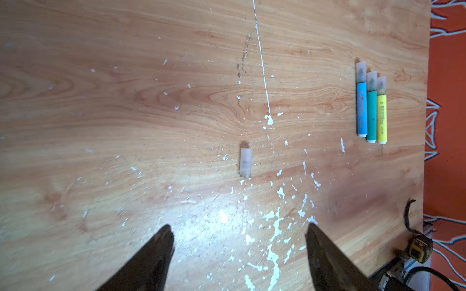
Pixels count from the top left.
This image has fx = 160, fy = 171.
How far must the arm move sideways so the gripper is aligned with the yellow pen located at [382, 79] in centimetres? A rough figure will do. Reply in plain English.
Roughly 31 cm right.

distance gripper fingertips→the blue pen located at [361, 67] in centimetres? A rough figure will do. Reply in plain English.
Approximately 37 cm.

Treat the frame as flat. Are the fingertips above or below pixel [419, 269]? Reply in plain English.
In the frame, the fingertips are above pixel [419, 269].

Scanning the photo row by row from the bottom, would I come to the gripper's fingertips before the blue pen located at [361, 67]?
Yes.

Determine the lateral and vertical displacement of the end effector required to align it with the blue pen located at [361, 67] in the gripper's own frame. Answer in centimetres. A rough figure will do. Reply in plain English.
To center the blue pen located at [361, 67] on the tool axis, the gripper moves 24 cm right and 6 cm up.

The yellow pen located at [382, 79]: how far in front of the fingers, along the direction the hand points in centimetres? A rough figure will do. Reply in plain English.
I'd say 29 cm.

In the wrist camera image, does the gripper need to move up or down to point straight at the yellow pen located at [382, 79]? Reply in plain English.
Head up to aim at the yellow pen located at [382, 79].

